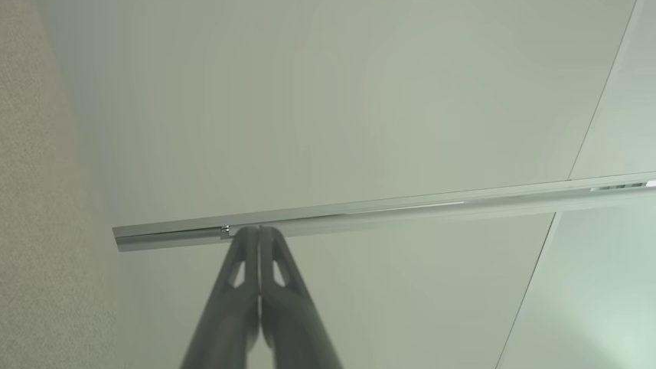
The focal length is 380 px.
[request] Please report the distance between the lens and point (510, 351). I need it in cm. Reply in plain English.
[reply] The distance from the camera to point (510, 351) is 118.3 centimetres.
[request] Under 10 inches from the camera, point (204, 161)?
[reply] No.
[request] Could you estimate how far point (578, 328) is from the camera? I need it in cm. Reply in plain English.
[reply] Point (578, 328) has a depth from the camera of 120.1 centimetres.
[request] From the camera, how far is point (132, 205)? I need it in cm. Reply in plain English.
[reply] The distance from the camera to point (132, 205) is 69.5 centimetres.
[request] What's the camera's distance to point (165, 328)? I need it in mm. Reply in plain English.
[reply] The range from the camera to point (165, 328) is 849 millimetres.
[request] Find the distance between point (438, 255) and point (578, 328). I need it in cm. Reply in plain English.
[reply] Measured point to point, point (438, 255) and point (578, 328) are 60.1 centimetres apart.
